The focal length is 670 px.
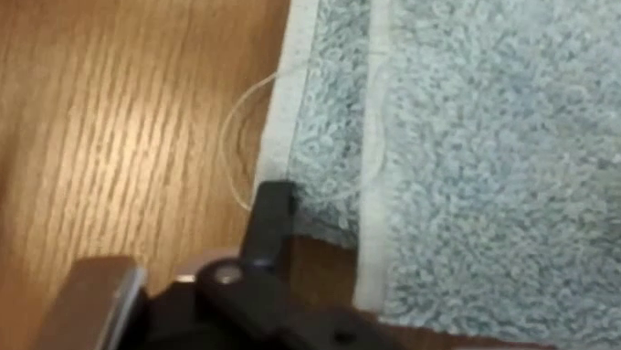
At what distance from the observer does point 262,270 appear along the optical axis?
0.392ft

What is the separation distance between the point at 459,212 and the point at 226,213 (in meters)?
0.059

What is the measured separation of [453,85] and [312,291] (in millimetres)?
63

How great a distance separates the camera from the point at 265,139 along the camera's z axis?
0.163 m

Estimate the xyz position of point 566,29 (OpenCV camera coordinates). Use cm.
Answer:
(6.0, -3.4, 15.1)

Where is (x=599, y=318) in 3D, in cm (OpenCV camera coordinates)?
(6.8, 3.4, 15.6)

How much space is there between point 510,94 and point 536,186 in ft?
0.075

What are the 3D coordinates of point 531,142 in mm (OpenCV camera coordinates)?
(53, -8, 155)

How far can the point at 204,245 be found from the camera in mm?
176

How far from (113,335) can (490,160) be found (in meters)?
0.094

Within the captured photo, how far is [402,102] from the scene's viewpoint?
15.8 cm

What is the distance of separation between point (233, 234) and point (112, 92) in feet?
0.155

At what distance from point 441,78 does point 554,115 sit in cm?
2.8

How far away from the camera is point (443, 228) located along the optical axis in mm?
159

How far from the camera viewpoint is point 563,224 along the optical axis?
155 millimetres

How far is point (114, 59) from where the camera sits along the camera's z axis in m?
0.173

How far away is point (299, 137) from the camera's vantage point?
0.532 ft

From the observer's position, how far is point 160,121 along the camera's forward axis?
6.84 inches
